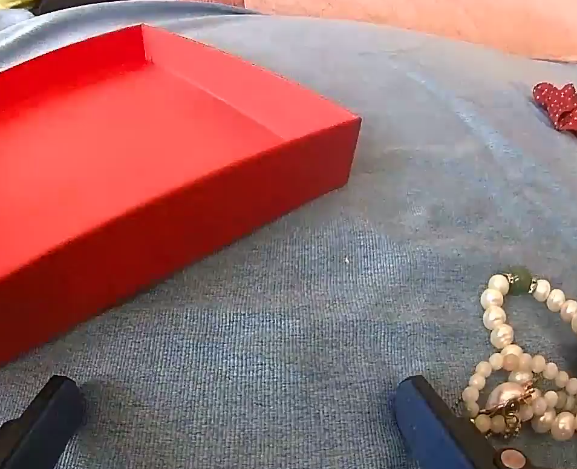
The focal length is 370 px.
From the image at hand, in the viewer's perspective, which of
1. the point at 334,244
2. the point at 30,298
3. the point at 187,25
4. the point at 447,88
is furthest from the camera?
the point at 187,25

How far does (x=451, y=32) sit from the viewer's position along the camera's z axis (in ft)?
1.563

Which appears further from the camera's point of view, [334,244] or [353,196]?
[353,196]

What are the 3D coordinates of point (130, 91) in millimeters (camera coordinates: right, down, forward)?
(-108, -105, 234)

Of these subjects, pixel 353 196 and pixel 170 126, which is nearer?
pixel 353 196

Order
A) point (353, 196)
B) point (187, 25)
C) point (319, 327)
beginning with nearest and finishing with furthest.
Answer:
point (319, 327) < point (353, 196) < point (187, 25)

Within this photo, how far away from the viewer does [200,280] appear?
129 millimetres

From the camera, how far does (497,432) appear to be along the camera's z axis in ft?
0.296

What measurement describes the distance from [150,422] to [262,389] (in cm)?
3.4

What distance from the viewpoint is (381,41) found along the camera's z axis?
0.361 meters

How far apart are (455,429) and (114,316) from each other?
110 mm

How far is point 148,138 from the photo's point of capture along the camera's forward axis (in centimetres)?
18.9

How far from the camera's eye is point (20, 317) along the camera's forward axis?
0.090 m

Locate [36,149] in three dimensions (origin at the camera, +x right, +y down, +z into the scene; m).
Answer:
(-0.147, -0.055, 0.181)

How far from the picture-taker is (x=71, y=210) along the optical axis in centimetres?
14.7

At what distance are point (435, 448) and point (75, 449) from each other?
0.099 m

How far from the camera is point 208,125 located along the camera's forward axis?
0.660 feet

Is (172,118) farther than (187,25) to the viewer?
No

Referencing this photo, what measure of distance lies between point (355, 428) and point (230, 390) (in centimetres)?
3.8

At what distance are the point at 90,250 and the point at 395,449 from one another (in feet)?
0.347

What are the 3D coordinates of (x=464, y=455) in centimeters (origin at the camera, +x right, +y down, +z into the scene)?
(4.1, 4.6, 6.4)

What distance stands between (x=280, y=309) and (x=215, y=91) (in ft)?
0.537

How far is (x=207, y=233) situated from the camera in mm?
129
